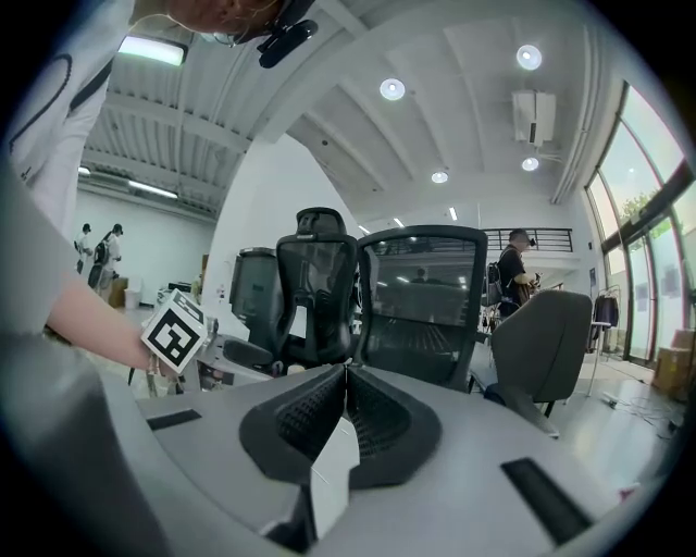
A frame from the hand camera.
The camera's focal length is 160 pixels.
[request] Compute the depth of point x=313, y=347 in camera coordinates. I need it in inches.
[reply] about 29.3in
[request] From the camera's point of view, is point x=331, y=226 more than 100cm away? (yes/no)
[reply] no
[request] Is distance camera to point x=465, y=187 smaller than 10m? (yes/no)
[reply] yes
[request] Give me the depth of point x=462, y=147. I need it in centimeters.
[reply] about 358.5cm
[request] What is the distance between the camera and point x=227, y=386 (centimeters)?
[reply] about 15.8cm
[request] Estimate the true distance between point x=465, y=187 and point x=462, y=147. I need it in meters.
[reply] about 1.367m
